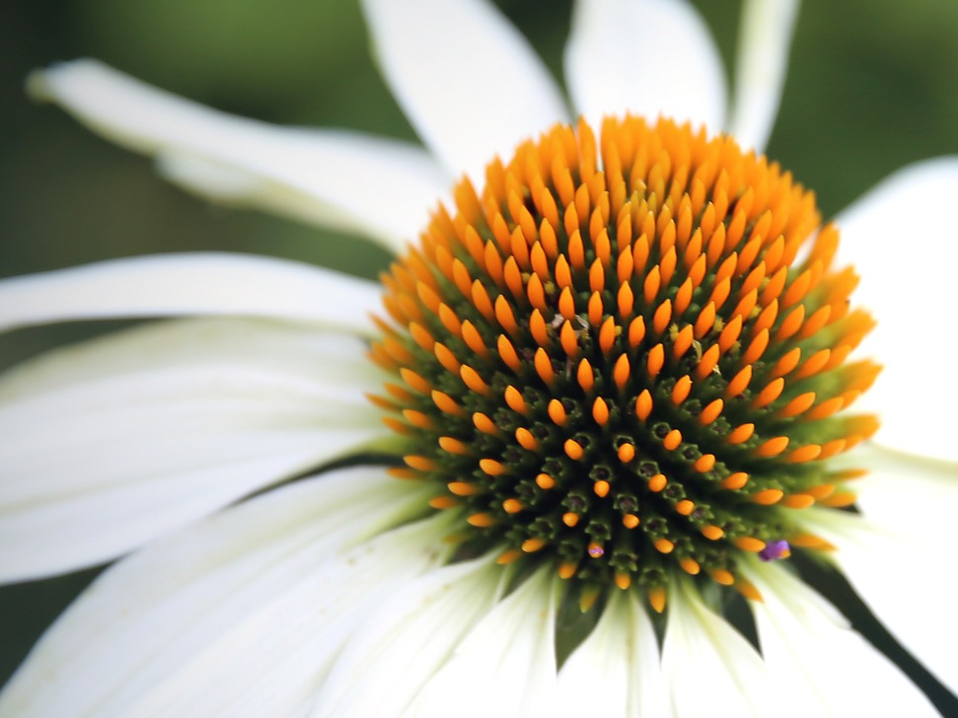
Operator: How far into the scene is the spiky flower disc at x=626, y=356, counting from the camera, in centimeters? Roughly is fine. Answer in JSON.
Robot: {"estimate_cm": 9}
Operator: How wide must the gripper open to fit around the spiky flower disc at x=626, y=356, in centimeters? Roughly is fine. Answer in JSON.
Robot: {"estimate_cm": 3}
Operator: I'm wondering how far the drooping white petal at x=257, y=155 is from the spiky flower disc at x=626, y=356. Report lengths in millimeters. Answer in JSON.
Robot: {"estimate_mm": 36}
